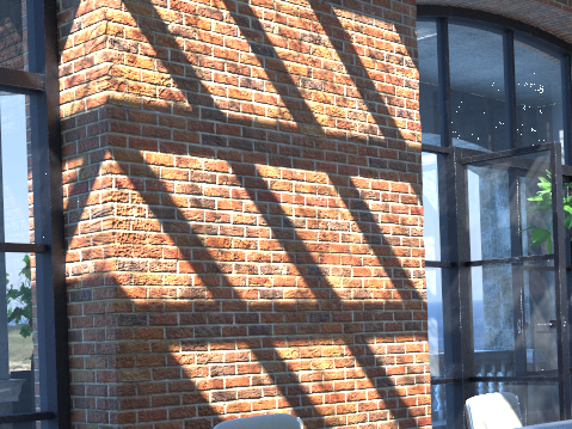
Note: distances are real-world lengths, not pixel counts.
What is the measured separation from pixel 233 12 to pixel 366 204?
1.40 meters

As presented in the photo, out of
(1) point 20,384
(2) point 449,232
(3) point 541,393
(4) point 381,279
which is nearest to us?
(1) point 20,384

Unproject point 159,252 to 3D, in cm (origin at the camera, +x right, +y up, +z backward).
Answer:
(-62, -19, -519)

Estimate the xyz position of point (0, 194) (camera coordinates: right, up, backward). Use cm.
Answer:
(-139, 10, -515)

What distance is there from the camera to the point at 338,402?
236 inches

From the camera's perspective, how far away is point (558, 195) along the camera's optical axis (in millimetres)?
7241

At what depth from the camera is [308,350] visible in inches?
231

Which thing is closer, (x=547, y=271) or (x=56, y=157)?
(x=56, y=157)

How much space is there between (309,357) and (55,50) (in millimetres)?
2121

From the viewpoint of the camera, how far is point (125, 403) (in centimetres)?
494

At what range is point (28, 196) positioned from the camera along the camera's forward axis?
526cm

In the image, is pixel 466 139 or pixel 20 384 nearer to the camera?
pixel 20 384

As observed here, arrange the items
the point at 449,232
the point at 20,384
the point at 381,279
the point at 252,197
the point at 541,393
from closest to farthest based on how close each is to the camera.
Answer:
the point at 20,384 < the point at 252,197 < the point at 381,279 < the point at 541,393 < the point at 449,232

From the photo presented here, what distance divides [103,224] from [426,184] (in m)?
3.17

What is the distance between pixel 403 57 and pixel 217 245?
2016 millimetres

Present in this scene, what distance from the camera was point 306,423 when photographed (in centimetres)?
580

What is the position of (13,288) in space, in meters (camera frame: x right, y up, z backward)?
(-1.33, -0.36, -5.13)

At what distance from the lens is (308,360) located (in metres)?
5.86

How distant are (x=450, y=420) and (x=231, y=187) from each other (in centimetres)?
293

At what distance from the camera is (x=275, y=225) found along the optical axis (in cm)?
579

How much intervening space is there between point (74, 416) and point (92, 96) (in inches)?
61.7

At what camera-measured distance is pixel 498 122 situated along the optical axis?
8336 millimetres
